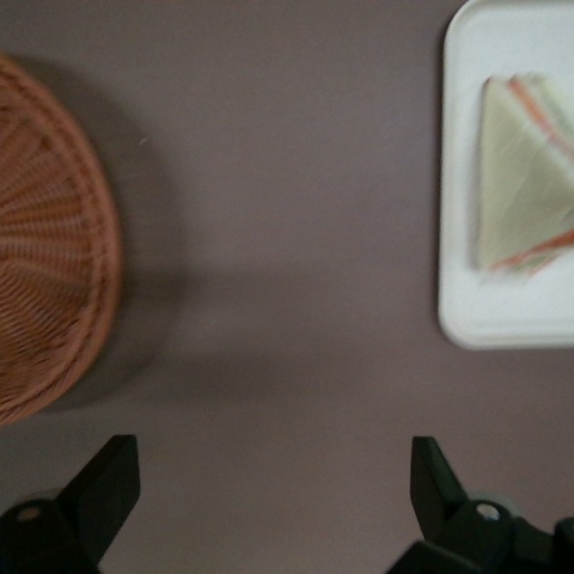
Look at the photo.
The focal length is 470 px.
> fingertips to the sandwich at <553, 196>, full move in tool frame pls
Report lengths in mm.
right: 189, up: 93, forward: 191
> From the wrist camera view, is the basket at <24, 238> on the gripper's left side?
Yes
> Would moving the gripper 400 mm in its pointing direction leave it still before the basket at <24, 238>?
No
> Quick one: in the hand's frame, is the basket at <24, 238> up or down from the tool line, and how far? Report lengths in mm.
up: 61
